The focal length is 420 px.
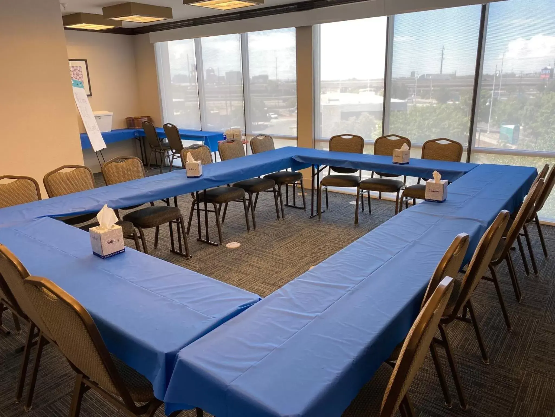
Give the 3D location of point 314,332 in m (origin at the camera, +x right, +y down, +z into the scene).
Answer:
(0.13, 0.43, 1.47)

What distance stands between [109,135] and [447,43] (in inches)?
224

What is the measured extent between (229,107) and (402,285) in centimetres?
607

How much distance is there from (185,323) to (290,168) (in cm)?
425

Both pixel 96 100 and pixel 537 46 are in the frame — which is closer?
pixel 537 46

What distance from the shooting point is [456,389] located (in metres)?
2.12

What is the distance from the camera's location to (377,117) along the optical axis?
18.7ft

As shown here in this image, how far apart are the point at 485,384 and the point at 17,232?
2844 millimetres

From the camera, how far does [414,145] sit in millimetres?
5410

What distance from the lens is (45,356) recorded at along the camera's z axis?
102 inches

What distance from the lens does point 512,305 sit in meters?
3.03

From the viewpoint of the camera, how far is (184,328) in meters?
1.50

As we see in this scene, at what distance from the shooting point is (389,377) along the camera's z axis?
62.5 inches

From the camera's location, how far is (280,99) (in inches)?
259

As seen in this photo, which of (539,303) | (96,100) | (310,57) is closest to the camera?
(539,303)

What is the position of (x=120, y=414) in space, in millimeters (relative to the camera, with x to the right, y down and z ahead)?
(-781, 1021, 2090)

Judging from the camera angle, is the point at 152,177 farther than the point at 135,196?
Yes

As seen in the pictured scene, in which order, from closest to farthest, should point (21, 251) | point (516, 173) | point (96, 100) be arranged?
1. point (21, 251)
2. point (516, 173)
3. point (96, 100)

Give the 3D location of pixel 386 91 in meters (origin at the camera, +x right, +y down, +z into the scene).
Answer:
(1.43, -1.53, 5.52)

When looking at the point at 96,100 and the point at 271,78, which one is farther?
the point at 96,100

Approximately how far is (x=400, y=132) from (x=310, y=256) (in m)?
2.51

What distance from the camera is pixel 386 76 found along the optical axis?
5469 millimetres

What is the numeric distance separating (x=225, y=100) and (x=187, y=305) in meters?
6.12
